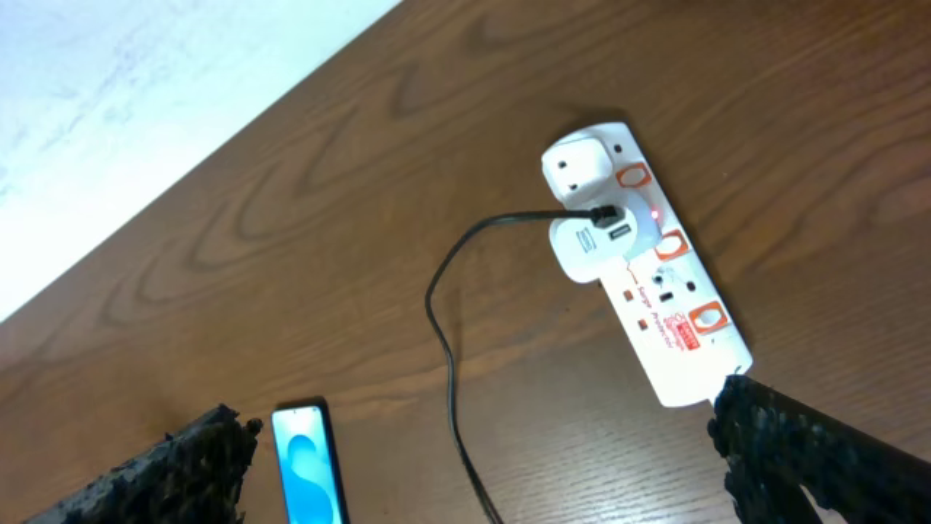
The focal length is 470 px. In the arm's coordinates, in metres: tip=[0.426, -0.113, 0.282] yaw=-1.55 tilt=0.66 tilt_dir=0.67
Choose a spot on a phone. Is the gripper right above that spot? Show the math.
Phone: pixel (309, 465)
Spot straight below the gripper: (625, 333)
Gap right in the image: about -0.309 m
Gap up in the image: about -0.144 m
Image right, in the arm's axes = (cos(yaw), sin(yaw)) = (cos(-1.55), sin(-1.55)) = (0.021, -1.000)
Image up, in the arm's axes = (-sin(yaw), cos(yaw)) = (1.000, 0.021)
Move = gap right * image right + gap up * image up = -0.309 * (0.021, -1.000) + (-0.144) * (1.000, 0.021) = (-0.150, 0.306) m
New position = tip + move = (0.426, -0.113) + (-0.150, 0.306) = (0.276, 0.193) m
Distance to move = sqrt((-0.150)^2 + 0.306^2) = 0.341 m
Lined up (within 0.02 m)? 0.341 >= 0.02, so no
